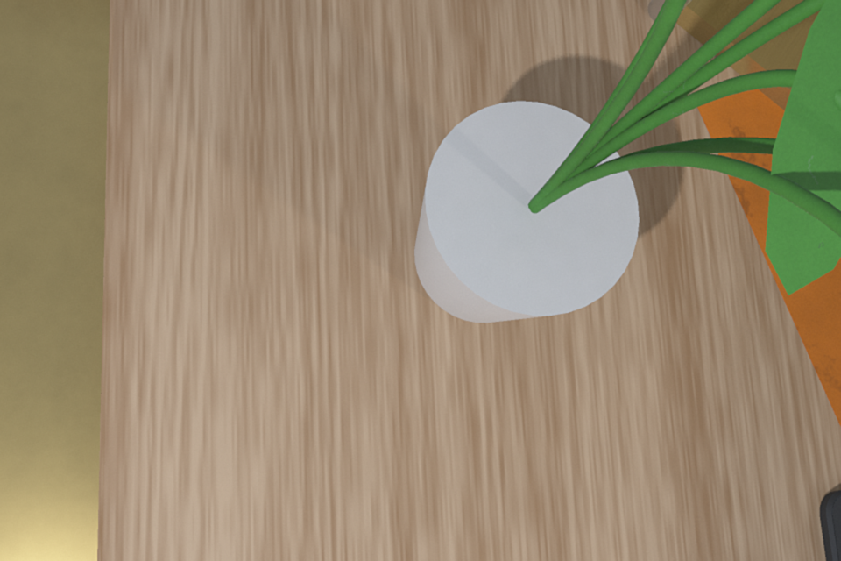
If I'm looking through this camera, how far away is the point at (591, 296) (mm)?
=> Its depth is about 373 mm.
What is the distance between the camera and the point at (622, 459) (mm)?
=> Estimated at 438 mm.
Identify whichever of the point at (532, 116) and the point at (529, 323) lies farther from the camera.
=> I'd go with the point at (529, 323).
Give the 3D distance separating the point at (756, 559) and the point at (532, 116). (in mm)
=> Roughly 212 mm.
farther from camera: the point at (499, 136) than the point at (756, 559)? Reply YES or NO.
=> NO.
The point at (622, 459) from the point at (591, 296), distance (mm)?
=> My estimate is 98 mm.
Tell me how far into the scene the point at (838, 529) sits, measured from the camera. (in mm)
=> It's about 443 mm away.
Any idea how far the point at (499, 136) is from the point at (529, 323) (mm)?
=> roughly 97 mm
